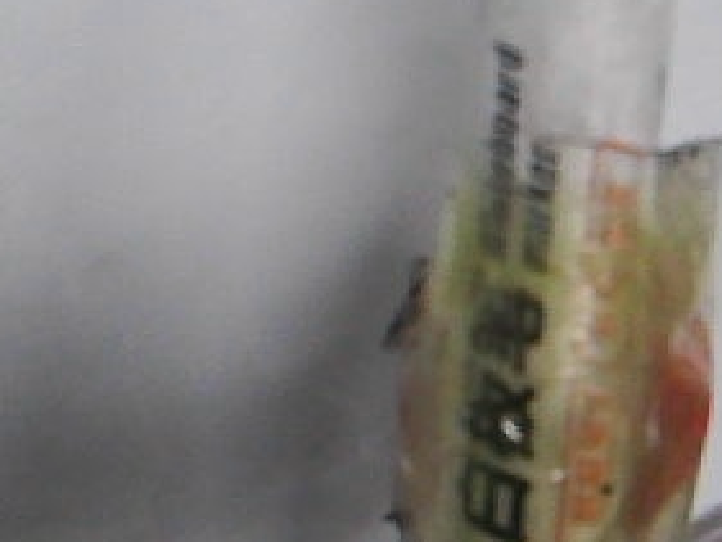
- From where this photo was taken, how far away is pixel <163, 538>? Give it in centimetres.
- approx. 16.2 centimetres
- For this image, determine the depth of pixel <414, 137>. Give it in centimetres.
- approx. 14.3 centimetres
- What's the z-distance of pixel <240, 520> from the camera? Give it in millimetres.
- approx. 163 millimetres
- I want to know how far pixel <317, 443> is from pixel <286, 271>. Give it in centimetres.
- approx. 2.5 centimetres
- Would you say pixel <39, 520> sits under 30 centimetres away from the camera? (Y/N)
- Y
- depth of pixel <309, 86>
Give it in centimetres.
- approx. 13.8 centimetres
